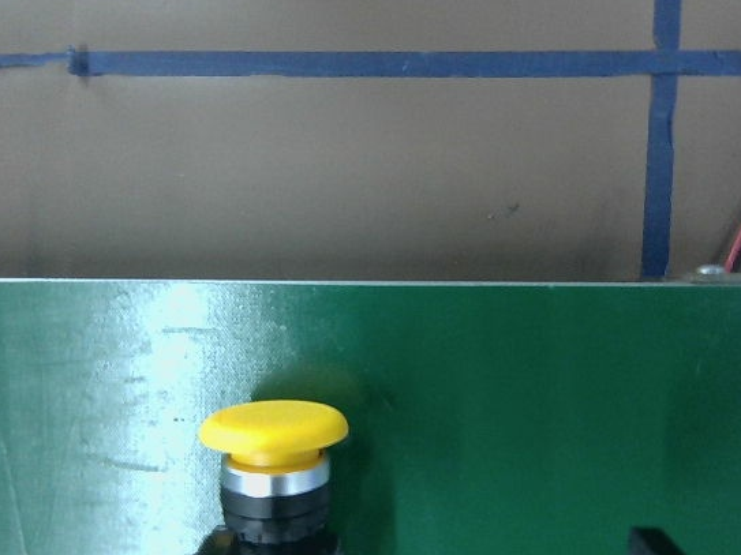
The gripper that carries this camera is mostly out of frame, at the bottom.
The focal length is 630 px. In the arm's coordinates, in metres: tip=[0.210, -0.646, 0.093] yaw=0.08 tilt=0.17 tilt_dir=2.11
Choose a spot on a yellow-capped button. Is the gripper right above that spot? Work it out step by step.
Yellow-capped button: pixel (266, 435)
Going straight down, the gripper lands at: (431, 514)
Gap right in the picture ≈ -0.042 m
Gap up in the picture ≈ 0.027 m
Picture right, in the arm's axes = (cos(yaw), sin(yaw)) = (cos(0.08), sin(0.08)) = (0.997, 0.080)
Picture up, in the arm's axes = (-sin(yaw), cos(yaw)) = (-0.080, 0.997)
Move = gap right × picture right + gap up × picture up = -0.042 × (0.997, 0.080) + 0.027 × (-0.080, 0.997) = (-0.044, 0.024) m
Target = tip + move = (0.210, -0.646) + (-0.044, 0.024) = (0.166, -0.622) m
Length of the move = √((-0.044)² + 0.024²) = 0.050 m
Lined up (within 0.02 m)? 0.050 ≥ 0.02, so no
